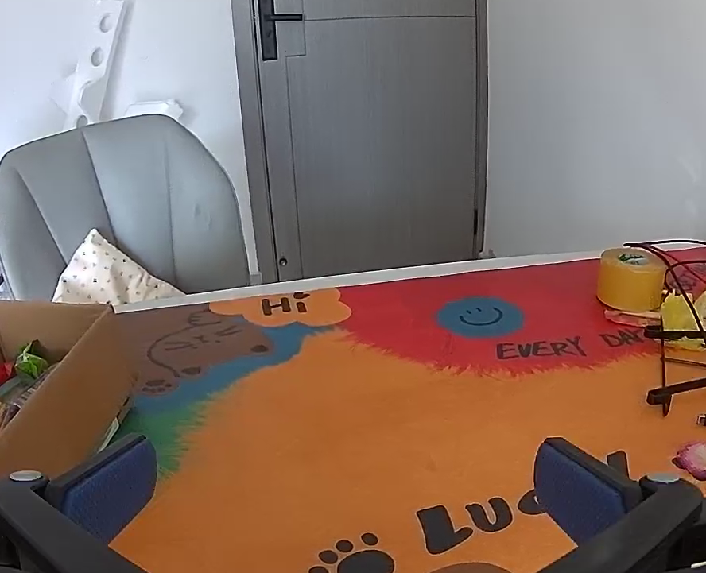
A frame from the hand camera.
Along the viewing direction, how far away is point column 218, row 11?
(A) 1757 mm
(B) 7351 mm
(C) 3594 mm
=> A
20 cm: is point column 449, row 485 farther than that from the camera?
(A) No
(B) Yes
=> B
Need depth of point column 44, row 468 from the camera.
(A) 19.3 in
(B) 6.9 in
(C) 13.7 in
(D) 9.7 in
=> C
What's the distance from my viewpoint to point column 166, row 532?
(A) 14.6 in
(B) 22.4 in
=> A
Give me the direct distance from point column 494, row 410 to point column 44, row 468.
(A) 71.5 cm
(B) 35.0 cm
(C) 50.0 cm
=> B
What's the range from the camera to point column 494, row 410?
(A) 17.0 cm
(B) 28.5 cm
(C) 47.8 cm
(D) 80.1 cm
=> C
